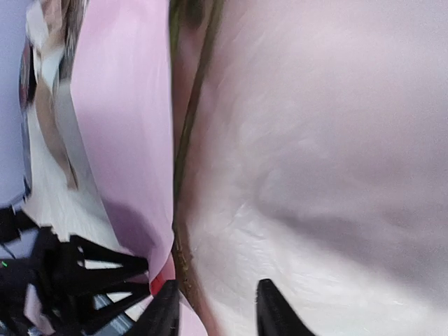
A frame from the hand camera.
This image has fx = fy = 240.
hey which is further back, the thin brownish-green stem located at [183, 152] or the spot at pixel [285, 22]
The thin brownish-green stem located at [183, 152].
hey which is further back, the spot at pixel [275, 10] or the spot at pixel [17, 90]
The spot at pixel [17, 90].
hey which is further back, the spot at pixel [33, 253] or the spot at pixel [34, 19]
The spot at pixel [34, 19].
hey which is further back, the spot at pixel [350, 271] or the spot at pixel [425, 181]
The spot at pixel [350, 271].
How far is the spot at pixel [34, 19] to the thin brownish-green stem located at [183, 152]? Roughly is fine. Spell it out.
Thirty-three centimetres.
